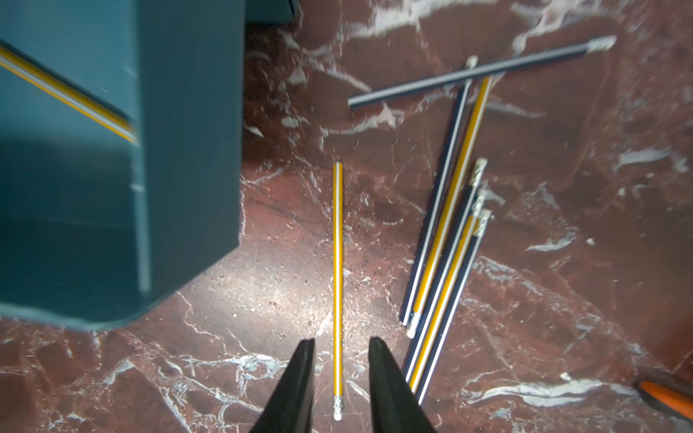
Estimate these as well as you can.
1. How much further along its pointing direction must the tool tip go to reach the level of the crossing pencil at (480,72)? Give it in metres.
About 0.14 m, forward only.
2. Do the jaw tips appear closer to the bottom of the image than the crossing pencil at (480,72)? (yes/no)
Yes.
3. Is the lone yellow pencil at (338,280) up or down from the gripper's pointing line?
The gripper should go down.
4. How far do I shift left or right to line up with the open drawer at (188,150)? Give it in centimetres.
5 cm left.
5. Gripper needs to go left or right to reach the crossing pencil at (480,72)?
Easy: right.
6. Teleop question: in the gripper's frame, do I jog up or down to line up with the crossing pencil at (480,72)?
You'd move up.
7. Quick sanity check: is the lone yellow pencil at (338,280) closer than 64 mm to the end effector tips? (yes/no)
No.
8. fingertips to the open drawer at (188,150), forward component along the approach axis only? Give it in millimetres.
Something like 12 mm.
